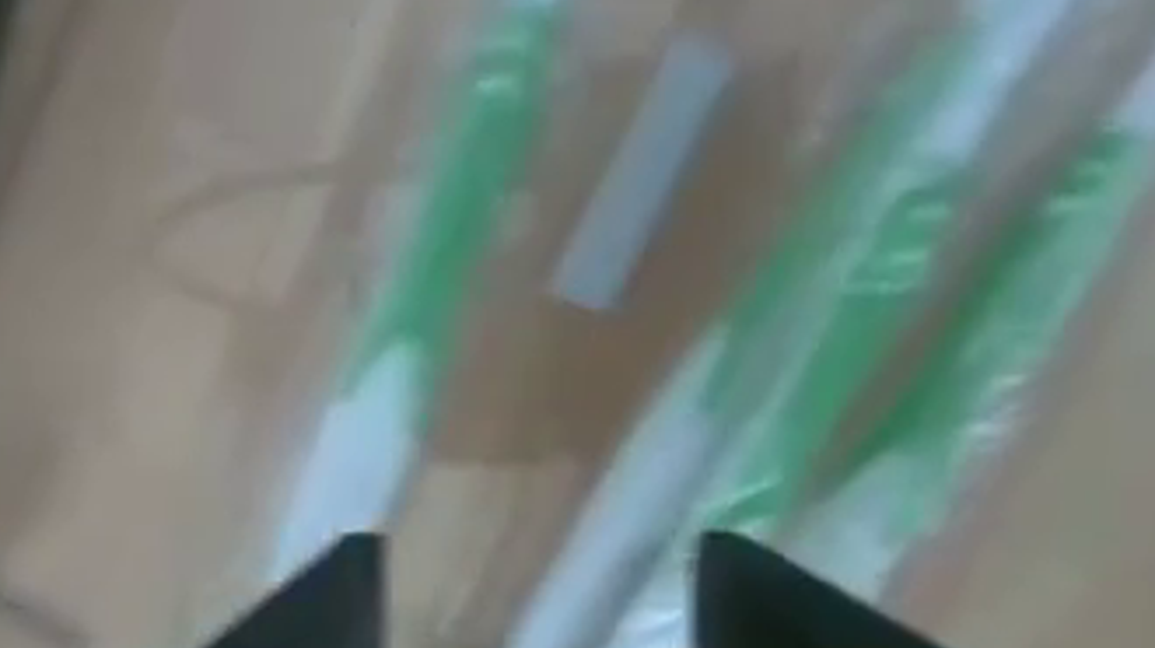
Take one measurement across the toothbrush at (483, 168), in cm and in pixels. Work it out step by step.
Real span ≈ 1.3 cm
Edges: (433, 148), (517, 182)
Apparent span = sqrt((517 - 433)^2 + (182 - 148)^2) = 91 px
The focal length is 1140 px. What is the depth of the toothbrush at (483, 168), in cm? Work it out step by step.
Distance = focal length * real span / apparent span = 1140 * 1.3 / 91 = 16.3 cm
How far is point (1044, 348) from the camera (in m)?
0.159
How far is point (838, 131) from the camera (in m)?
0.156
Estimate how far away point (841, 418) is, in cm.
15.4
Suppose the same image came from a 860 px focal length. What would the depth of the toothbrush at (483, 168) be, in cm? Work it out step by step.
Distance = focal length * real span / apparent span = 860 * 1.3 / 91 = 12.3 cm
